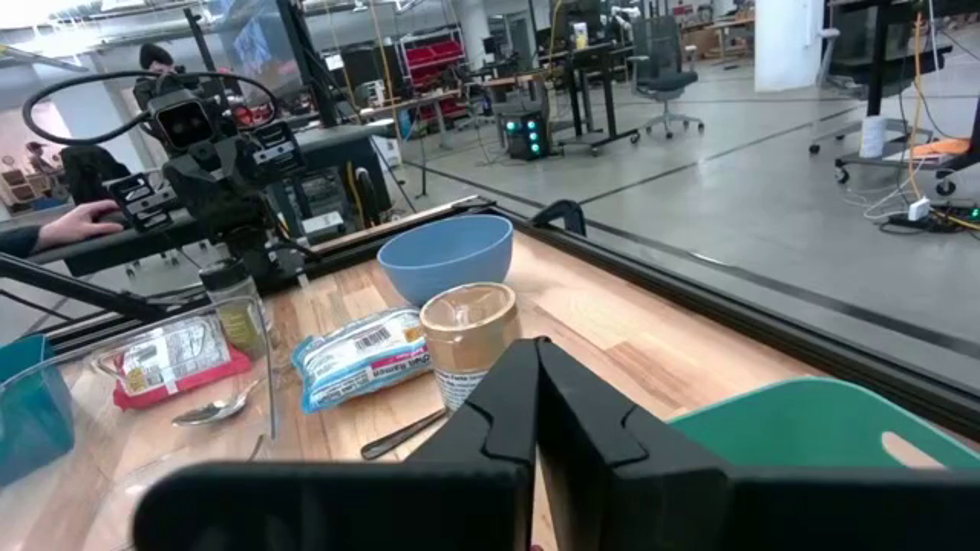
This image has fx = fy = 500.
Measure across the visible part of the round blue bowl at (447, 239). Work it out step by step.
Actual size ≈ 13.1 cm
Opposite edges: (388, 276), (511, 239)
Apparent size = √((511 − 388)² + (276 − 239)²) = 128 px
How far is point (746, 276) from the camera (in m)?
2.324
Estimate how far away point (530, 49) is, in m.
4.973
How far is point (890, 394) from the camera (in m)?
0.304
